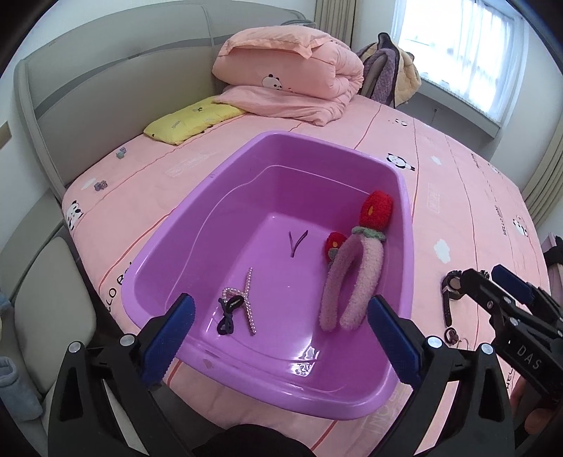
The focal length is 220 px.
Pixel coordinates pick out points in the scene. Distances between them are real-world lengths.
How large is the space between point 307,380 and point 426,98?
9.943 ft

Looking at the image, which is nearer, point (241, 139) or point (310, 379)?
point (310, 379)

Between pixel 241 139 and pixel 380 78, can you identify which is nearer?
pixel 241 139

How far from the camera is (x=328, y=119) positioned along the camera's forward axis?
2.698 feet

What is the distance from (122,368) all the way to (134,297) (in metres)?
0.129

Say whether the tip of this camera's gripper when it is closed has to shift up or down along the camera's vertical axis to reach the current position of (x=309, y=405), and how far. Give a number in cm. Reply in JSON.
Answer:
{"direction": "down", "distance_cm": 8.1}

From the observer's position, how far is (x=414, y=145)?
0.832 m

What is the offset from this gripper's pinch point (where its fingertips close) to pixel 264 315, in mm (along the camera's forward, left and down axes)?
(204, 29, 97)

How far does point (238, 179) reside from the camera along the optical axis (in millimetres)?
311

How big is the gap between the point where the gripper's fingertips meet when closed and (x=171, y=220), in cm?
14.8

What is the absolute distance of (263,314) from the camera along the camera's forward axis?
336 millimetres

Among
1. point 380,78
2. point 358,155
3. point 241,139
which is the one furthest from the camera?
point 380,78

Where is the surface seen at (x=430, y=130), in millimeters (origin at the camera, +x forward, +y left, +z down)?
(1052, -986, -696)

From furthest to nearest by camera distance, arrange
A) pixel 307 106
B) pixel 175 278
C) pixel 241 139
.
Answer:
pixel 307 106 → pixel 241 139 → pixel 175 278

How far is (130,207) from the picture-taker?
1.494 feet

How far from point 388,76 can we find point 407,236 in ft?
5.059

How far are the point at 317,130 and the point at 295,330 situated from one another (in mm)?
740

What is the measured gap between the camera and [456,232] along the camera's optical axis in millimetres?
490

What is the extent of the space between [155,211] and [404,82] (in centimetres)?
189.8

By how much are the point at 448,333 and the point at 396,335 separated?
1.319 feet

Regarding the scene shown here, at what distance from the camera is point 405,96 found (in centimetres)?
130.3

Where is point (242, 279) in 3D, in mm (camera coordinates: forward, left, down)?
(371, 69, 78)

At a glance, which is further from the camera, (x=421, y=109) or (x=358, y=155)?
(x=421, y=109)

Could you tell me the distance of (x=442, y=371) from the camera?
0.150ft

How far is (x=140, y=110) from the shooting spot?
0.644m

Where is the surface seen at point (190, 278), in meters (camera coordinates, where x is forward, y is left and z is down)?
(0.257, 0.118, 0.057)

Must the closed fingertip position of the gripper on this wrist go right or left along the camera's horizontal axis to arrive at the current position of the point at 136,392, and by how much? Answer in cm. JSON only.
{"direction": "left", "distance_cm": 4.2}
